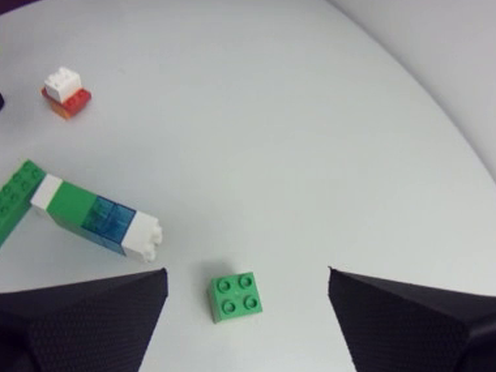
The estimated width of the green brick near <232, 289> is 0.034 m.
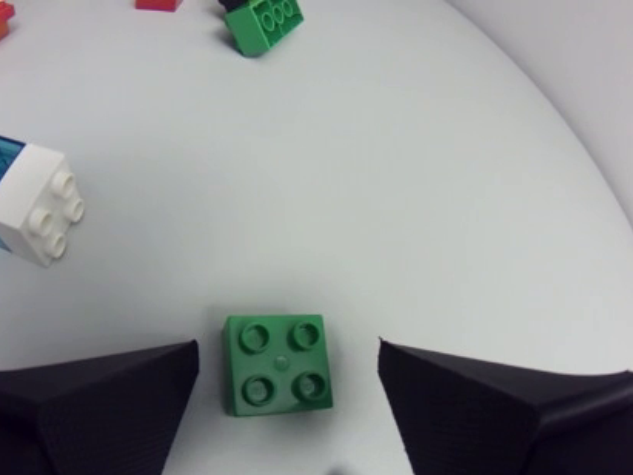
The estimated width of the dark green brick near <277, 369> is 0.031 m.
